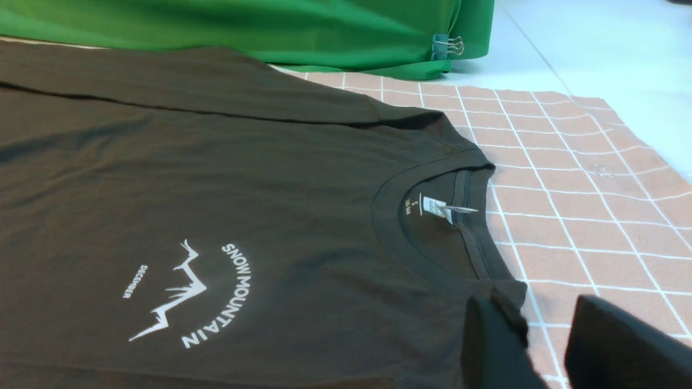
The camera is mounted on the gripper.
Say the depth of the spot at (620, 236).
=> I'd say 39 centimetres.
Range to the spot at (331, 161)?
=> Looks like 46 centimetres.
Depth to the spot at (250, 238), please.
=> The camera is 36 centimetres from the spot at (250, 238).
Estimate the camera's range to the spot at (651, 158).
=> The spot at (651, 158) sits about 49 centimetres away.
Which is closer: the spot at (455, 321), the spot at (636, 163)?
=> The spot at (455, 321) is nearer.
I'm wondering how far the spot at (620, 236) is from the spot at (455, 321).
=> Looks like 17 centimetres.
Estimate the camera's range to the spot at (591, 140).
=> Close to 52 centimetres.
